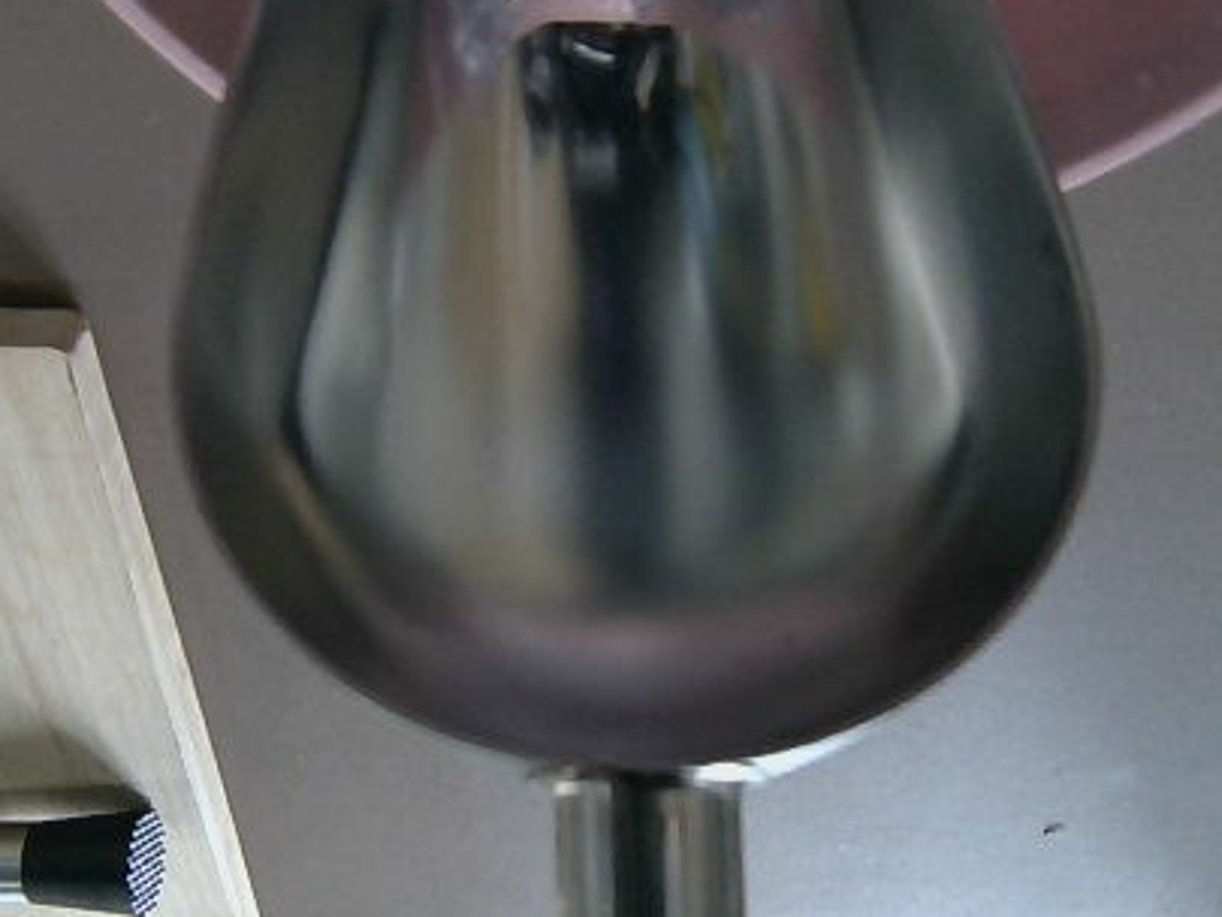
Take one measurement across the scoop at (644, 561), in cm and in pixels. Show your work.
Physical size ≈ 8.2 cm
Edge pixels: (236, 561), (1042, 561)
Apparent size = 1042 - 236 = 806 px
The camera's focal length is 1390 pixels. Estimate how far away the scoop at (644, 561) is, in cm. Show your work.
Depth = focal length · physical size / apparent size = 1390 · 8.2 / 806 = 14.1 cm
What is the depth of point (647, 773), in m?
0.115
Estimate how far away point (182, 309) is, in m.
0.147
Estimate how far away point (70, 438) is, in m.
0.330
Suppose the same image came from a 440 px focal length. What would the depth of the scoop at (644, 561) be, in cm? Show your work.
Depth = focal length · physical size / apparent size = 440 · 8.2 / 806 = 4.5 cm
